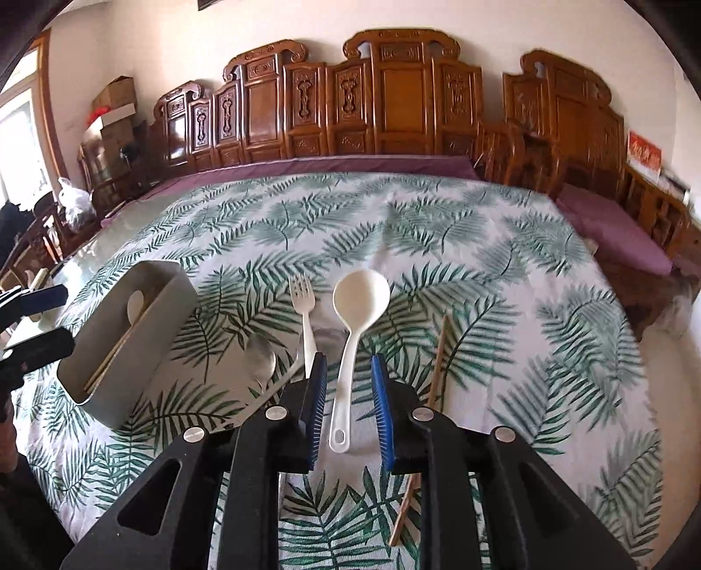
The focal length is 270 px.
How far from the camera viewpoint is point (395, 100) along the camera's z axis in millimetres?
927

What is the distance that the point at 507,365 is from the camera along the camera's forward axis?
202mm

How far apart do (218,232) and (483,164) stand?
89.6 cm

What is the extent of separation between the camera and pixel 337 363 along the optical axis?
0.225 metres

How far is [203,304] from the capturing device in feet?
0.970

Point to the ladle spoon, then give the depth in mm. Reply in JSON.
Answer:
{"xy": [361, 294], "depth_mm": 258}

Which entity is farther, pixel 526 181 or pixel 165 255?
pixel 526 181

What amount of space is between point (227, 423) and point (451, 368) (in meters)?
0.191

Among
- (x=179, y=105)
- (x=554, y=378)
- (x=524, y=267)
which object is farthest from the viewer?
(x=179, y=105)

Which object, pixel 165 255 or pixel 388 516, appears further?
pixel 165 255

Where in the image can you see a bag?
[74, 206]

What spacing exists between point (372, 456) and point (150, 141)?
7.309 ft

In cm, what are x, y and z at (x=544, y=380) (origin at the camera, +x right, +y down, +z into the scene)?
(17.3, 7.4, 18.4)

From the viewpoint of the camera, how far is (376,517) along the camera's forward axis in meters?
0.131

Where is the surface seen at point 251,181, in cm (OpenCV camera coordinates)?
(-24.9, -29.2, 61.5)

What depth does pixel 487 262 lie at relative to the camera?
0.305 meters

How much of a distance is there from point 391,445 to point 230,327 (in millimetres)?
240

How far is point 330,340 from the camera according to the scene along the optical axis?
0.243 metres

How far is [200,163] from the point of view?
132.0 cm
